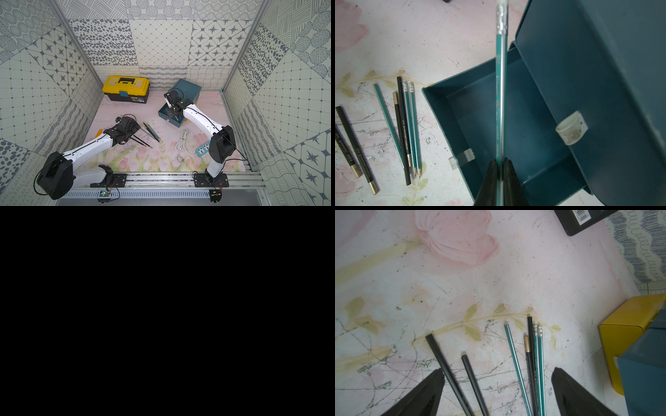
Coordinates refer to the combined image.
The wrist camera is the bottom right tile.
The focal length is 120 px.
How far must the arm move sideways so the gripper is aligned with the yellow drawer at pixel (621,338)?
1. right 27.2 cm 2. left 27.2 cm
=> 1
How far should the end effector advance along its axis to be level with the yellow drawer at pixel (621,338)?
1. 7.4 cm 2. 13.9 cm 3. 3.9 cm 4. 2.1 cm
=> 2
